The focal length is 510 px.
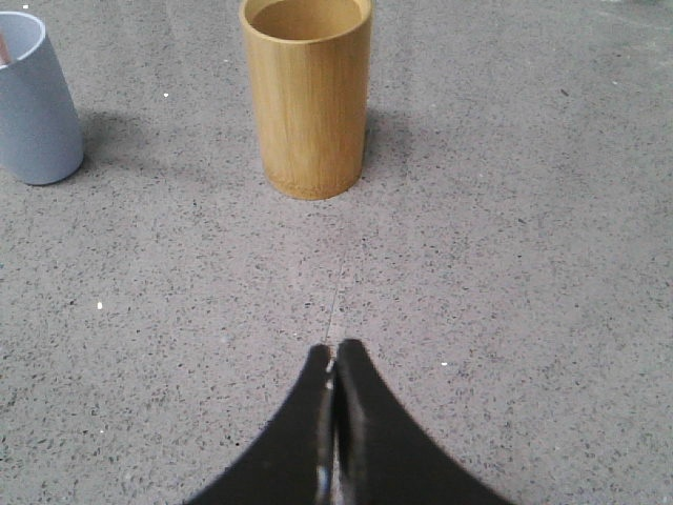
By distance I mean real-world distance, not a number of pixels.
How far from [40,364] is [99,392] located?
0.143 ft

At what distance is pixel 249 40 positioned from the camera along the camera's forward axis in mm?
295

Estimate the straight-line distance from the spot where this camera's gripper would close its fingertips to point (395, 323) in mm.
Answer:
210

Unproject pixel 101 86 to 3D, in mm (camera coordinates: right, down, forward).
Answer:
(-223, -144, 485)

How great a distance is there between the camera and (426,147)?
429 mm

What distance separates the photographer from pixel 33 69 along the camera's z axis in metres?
0.331

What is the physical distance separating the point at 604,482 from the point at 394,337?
131 mm

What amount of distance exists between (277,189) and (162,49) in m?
0.238

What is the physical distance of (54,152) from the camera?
0.380 m

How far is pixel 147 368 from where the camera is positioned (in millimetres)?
306

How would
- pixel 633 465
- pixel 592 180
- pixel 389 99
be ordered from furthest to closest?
pixel 389 99 > pixel 592 180 > pixel 633 465

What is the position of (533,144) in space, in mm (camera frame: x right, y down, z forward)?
(161, -81, 431)

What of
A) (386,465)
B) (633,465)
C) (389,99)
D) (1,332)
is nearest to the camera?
(386,465)

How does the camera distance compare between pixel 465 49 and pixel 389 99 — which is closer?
pixel 389 99

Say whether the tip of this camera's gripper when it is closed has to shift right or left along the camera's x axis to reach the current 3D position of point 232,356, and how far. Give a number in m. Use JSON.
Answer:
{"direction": "left", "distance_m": 0.065}

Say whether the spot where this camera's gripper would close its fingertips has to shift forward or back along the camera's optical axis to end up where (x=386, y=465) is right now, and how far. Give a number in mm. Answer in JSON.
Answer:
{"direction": "back", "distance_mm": 48}

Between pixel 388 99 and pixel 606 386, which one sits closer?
pixel 606 386

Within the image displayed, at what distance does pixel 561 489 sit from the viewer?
0.862 ft

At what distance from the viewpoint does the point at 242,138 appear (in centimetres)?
43.7

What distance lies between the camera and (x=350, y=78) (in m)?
0.319

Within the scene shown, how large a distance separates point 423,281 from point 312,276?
0.243 feet

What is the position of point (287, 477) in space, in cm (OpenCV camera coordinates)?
(-0.7, 3.0, 6.7)

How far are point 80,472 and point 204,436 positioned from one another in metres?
0.064

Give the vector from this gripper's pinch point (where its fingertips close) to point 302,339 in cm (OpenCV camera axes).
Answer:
(-2.4, 2.8, 20.0)

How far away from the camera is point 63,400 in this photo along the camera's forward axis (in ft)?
0.966

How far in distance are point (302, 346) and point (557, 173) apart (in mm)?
247

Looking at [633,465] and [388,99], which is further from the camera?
[388,99]
